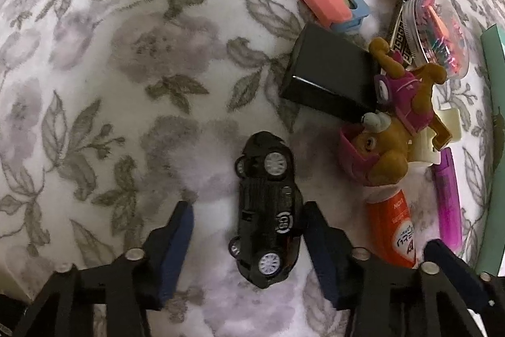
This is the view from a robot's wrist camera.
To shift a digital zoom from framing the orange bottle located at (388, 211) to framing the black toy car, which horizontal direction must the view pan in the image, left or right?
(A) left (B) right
(A)
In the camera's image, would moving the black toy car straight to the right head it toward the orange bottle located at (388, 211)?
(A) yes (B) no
(A)
